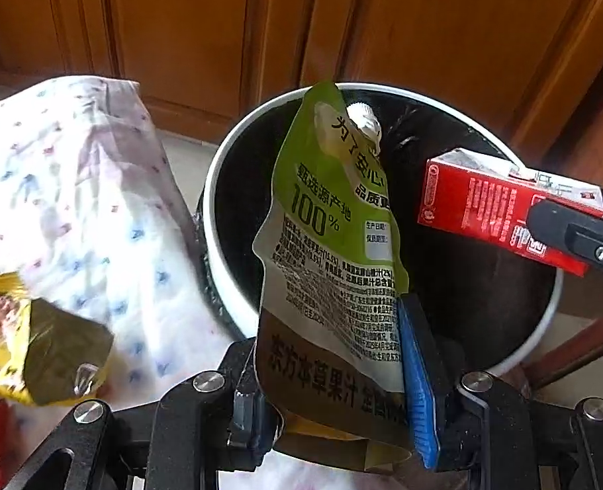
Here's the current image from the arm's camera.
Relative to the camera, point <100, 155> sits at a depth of 22.7 centimetres.
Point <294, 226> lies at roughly 10.4 centimetres from the camera.
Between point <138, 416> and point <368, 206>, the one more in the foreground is point <138, 416>.
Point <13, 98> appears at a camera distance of 24.9 centimetres.
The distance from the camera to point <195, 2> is 56.1 centimetres.
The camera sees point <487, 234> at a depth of 16.8 centimetres.
